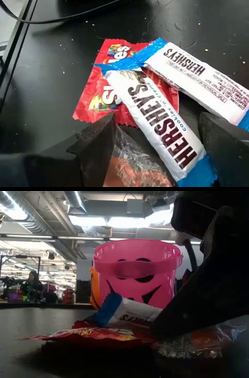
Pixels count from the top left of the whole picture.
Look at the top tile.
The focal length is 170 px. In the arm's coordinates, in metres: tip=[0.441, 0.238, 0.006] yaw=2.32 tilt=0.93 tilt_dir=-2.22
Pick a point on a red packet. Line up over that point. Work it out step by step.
Red packet: pixel (100, 91)
Spot straight below the gripper: (160, 121)
Gap right in the image ≈ -0.046 m
Gap up in the image ≈ 0.029 m
Image right, in the arm's axes = (cos(yaw), sin(yaw)) = (cos(2.32), sin(2.32)) = (-0.681, 0.732)
Image up, in the arm's axes = (-sin(yaw), cos(yaw)) = (-0.732, -0.681)
Move = gap right × image right + gap up × image up = -0.046 × (-0.681, 0.732) + 0.029 × (-0.732, -0.681) = (0.010, -0.053) m
Goal = tip + move = (0.441, 0.238) + (0.010, -0.053) = (0.451, 0.185) m
Distance to move = √(0.010² + (-0.053)²) = 0.054 m
Lined up before moving (within 0.02 m)? 0.054 ≥ 0.02, so no
